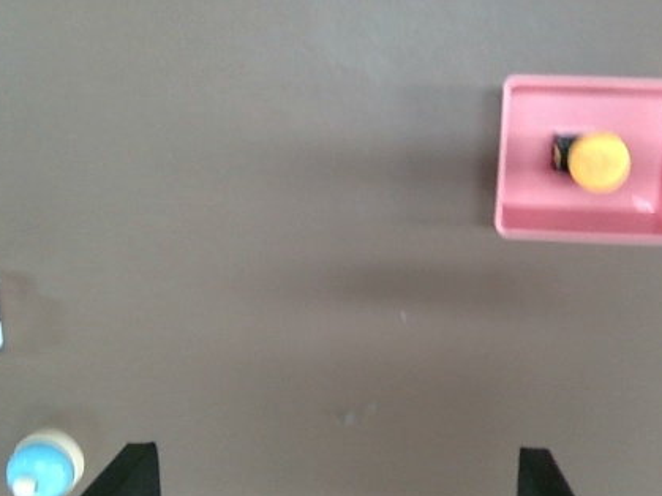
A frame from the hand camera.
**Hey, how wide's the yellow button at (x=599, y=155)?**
About 39 mm across.

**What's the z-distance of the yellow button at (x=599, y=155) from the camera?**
It's 402 mm away.

